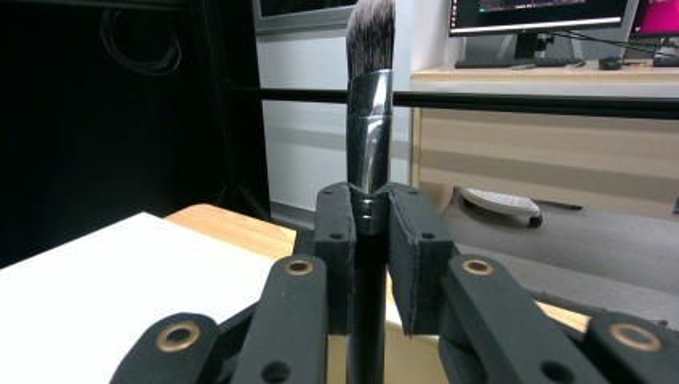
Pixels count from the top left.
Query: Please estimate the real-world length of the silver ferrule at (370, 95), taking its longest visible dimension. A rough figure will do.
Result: 4cm.
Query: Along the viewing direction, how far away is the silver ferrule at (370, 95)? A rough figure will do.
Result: 8cm.
